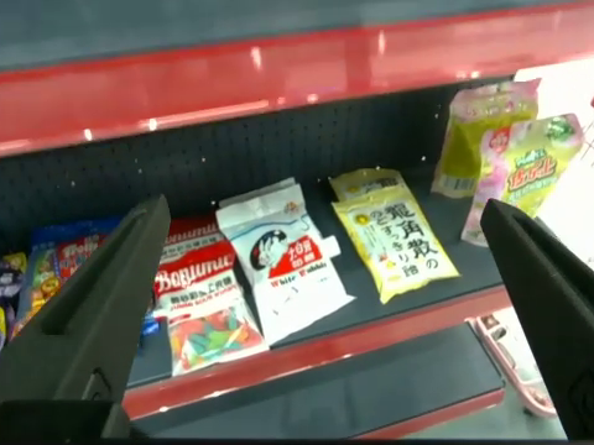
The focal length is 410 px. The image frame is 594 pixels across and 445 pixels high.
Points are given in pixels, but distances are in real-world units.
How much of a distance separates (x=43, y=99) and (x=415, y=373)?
90.3cm

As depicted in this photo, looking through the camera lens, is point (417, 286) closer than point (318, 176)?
Yes

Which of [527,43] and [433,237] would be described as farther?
[433,237]

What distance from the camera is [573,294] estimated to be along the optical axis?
0.090 m

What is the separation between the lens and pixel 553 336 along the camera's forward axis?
0.093 m

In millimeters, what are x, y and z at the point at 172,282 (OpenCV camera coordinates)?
(-173, 85, 562)

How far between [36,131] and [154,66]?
7.3 cm

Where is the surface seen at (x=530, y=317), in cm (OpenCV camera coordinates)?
(6.0, 2.5, 10.4)

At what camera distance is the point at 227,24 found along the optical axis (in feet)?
0.778

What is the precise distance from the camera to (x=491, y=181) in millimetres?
574

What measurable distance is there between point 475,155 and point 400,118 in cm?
14.0

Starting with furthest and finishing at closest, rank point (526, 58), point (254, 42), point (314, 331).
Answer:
point (314, 331) → point (526, 58) → point (254, 42)

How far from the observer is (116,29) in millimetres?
239

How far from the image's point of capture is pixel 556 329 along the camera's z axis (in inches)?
3.62

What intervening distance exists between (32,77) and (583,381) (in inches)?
10.22

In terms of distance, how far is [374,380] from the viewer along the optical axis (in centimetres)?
90.0

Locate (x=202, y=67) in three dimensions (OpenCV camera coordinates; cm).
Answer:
(-5.4, -8.8, 23.1)

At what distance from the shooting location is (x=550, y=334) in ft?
0.312

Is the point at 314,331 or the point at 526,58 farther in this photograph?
the point at 314,331

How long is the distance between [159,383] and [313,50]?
0.447m

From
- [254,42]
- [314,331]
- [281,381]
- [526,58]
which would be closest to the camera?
[254,42]

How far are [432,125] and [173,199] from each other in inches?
18.72

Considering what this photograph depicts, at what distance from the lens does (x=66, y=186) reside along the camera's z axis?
60.6cm
